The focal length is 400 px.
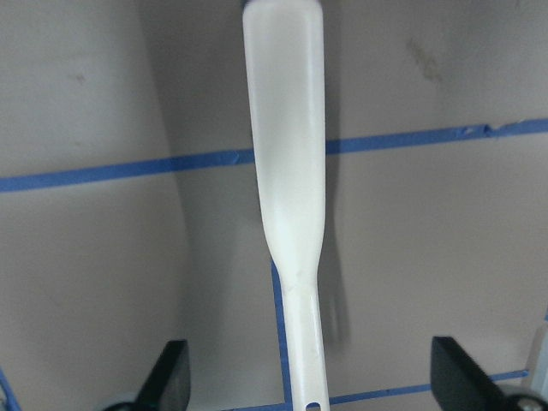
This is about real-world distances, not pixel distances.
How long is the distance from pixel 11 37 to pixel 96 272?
0.540 feet

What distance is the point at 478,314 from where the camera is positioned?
1.155 feet

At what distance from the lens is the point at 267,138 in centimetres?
23.1

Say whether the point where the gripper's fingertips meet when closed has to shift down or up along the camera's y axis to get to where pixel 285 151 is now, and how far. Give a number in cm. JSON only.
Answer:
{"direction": "up", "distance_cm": 9.0}

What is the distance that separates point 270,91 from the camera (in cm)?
22.3

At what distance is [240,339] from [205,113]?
7.56 inches

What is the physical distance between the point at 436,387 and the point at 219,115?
0.639ft

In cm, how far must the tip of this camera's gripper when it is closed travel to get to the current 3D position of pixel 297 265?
10.9

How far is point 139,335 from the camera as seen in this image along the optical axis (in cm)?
32.7

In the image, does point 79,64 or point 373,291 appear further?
point 373,291

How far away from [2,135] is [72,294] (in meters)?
0.126

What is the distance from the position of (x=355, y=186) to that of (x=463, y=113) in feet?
0.289

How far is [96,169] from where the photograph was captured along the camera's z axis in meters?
0.266

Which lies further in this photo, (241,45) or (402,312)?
(402,312)

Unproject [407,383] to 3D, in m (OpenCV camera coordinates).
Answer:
(0.125, 0.168, 0.379)

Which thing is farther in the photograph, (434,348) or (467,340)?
(467,340)

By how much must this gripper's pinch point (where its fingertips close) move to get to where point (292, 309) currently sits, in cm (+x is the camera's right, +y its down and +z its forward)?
(-0.1, 1.7, 13.0)

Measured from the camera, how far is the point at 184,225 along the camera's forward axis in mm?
289

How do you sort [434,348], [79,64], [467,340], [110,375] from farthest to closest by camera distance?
[467,340], [110,375], [79,64], [434,348]

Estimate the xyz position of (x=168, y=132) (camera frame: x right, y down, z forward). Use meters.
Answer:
(-0.071, -0.049, 0.260)

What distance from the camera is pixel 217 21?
0.235 meters

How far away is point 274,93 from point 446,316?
0.831 ft

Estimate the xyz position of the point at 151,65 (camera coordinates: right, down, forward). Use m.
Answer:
(-0.076, -0.086, 0.242)

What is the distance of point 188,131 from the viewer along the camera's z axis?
26.1 cm

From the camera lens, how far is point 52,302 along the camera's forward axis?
30.7cm

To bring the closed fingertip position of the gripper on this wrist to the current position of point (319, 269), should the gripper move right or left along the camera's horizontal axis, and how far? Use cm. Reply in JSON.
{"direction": "right", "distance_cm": 2.2}

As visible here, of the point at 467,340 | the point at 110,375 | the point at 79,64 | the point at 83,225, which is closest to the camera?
the point at 79,64
